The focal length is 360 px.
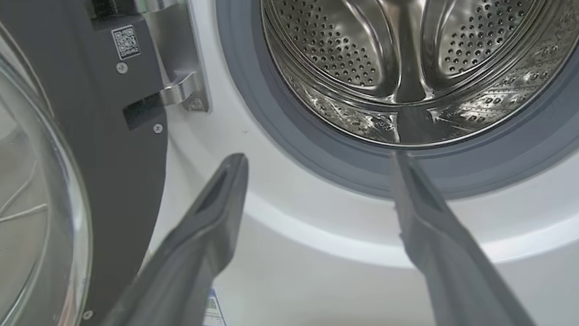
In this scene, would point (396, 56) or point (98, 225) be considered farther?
point (396, 56)

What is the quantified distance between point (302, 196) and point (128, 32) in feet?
0.739

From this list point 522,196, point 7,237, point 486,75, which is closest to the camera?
point 7,237

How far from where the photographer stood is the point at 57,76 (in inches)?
8.84

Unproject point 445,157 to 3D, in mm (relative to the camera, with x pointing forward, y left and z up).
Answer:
(372, -168, 6)

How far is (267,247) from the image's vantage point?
0.422 meters

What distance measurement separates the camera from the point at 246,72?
317 mm

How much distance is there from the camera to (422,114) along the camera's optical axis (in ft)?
2.154

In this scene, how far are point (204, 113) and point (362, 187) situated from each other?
0.566 feet

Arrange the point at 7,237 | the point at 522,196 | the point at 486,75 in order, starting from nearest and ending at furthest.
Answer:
the point at 7,237 → the point at 522,196 → the point at 486,75

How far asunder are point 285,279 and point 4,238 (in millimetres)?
291

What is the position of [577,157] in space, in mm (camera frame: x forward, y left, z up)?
(293, -258, 4)

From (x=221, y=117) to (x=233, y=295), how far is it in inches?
10.46

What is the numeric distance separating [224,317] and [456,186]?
1.262 ft

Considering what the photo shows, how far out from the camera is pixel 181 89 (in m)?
0.314

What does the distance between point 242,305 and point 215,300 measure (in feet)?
0.123

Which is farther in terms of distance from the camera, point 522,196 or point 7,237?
point 522,196

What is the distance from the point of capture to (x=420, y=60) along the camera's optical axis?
642 mm

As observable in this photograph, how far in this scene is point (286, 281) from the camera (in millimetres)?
454

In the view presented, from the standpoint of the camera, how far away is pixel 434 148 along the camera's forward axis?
0.395 m

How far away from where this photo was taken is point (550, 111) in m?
0.303

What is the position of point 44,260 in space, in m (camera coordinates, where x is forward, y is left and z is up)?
(0.247, 0.157, -0.063)

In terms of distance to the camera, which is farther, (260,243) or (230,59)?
(260,243)
